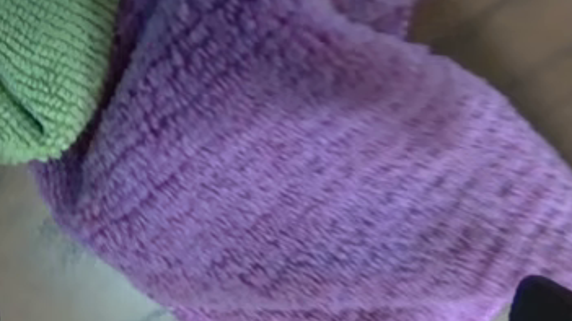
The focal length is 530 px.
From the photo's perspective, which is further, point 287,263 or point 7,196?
point 7,196

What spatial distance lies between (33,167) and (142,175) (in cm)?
2.7

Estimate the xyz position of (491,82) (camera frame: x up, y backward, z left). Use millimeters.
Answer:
(22, -149, -56)

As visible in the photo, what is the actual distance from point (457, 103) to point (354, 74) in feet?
0.083

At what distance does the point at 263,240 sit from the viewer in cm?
11.4

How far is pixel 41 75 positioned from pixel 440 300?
103 millimetres

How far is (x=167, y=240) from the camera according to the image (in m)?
0.110

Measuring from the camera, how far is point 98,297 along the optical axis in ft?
0.531

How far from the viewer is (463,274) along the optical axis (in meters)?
0.126

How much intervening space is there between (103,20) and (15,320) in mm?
111

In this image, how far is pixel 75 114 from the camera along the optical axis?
0.098 m

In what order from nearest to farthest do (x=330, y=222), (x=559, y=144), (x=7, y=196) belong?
(x=330, y=222) < (x=7, y=196) < (x=559, y=144)

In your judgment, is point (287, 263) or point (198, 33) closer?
point (198, 33)

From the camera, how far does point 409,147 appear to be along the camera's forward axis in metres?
0.109

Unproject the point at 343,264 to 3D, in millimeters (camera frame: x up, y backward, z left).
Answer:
(-23, -119, -12)

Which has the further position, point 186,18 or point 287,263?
point 287,263

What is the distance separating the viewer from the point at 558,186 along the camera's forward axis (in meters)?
0.130

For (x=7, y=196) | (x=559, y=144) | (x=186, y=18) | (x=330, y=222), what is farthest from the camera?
(x=559, y=144)

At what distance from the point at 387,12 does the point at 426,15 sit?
0.088 feet

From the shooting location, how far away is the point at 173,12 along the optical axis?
0.092m

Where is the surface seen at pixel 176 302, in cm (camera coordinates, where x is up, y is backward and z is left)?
(-3.3, -12.3, 2.5)

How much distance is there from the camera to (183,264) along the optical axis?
4.47 inches

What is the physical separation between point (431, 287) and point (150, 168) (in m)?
0.070
